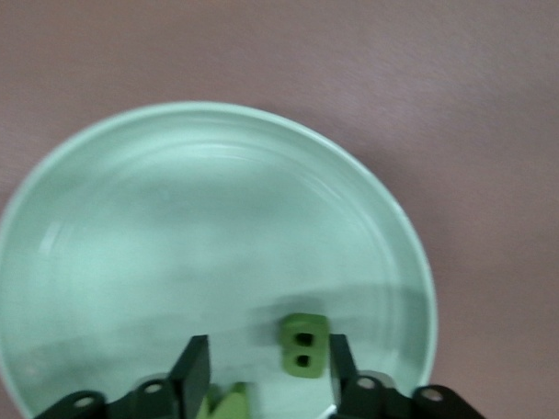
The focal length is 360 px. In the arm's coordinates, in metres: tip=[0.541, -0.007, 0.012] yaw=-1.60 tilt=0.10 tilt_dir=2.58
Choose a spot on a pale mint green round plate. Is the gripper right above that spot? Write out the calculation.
Pale mint green round plate: pixel (105, 221)
Spot straight below the gripper: (271, 334)
Gap right in the image ≈ -0.078 m
Gap up in the image ≈ 0.059 m
Image right, in the arm's axes = (cos(yaw), sin(yaw)) = (cos(-1.60), sin(-1.60)) = (-0.029, -1.000)
Image up, in the arm's axes = (-sin(yaw), cos(yaw)) = (1.000, -0.029)
Move = gap right × image right + gap up × image up = -0.078 × (-0.029, -1.000) + 0.059 × (1.000, -0.029) = (0.061, 0.076) m
Goal = tip + move = (0.541, -0.007) + (0.061, 0.076) = (0.602, 0.069) m
Length of the move = √(0.061² + 0.076²) = 0.097 m
Lined up (within 0.02 m)? 0.097 ≥ 0.02, so no
